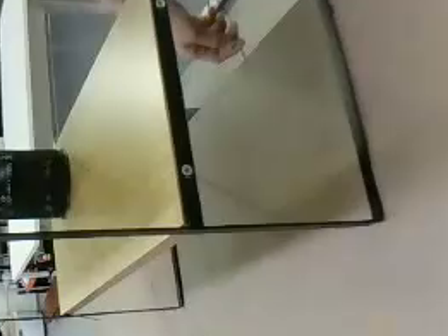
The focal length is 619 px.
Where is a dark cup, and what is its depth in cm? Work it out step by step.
Position in the image: (16, 182)
Edge pixels: (17, 151), (17, 218)
Size in pixels = 218 - 151 = 67 px
Actual size ~ 7.5 cm
Distance = focal length * actual size / size in pixels = 619 * 7.5 / 67 = 69.3 cm
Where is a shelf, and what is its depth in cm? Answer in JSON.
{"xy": [167, 120], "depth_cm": 40.6}
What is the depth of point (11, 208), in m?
0.666
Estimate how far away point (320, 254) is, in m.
0.520
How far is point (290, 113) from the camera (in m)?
0.553
